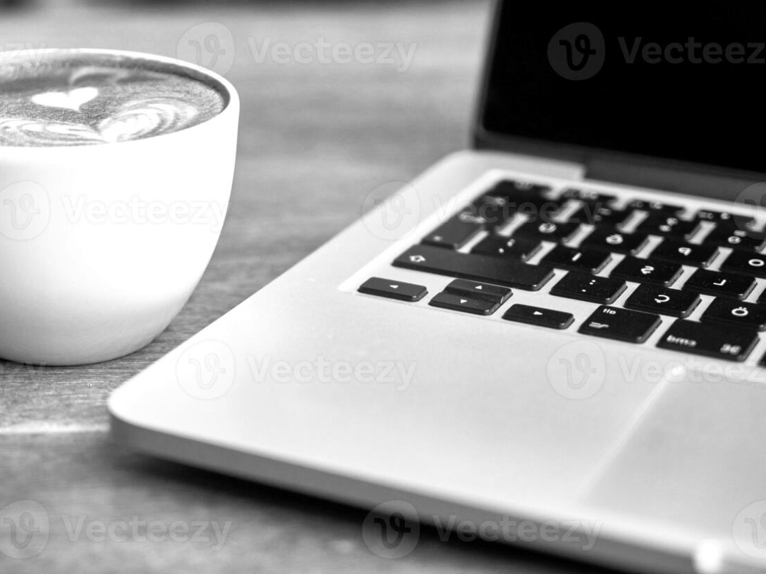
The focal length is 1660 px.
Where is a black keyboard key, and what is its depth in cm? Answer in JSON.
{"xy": [475, 267], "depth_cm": 45.5}
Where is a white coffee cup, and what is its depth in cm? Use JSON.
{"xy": [35, 225], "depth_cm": 40.4}
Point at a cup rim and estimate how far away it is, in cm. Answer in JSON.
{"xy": [35, 54], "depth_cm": 46.9}
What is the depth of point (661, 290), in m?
0.44
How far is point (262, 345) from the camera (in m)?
0.41
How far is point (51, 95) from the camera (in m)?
0.46
